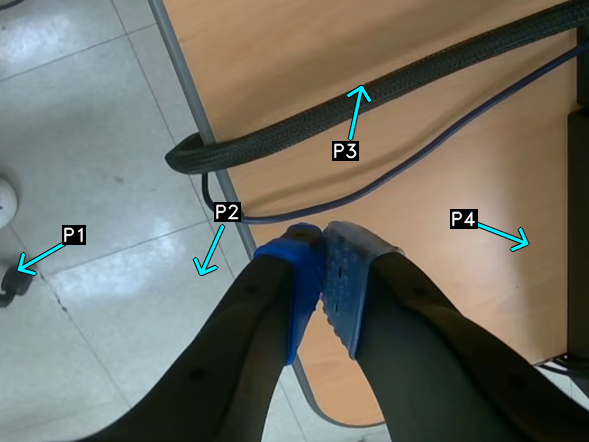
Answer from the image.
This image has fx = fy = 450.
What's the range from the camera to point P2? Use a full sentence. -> The z-distance from the camera to point P2 is 43.5 in.
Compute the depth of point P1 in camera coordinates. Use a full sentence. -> Relative to the camera, point P1 sits at a depth of 40.5 in.
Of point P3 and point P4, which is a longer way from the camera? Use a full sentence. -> Of point P3 and point P4, the more remote from the camera is point P4.
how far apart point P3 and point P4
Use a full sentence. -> The real-world distance between point P3 and point P4 is approximately 7.4 in.
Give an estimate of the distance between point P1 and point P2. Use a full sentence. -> A string stretched from point P1 to point P2 would measure 16.7 in.
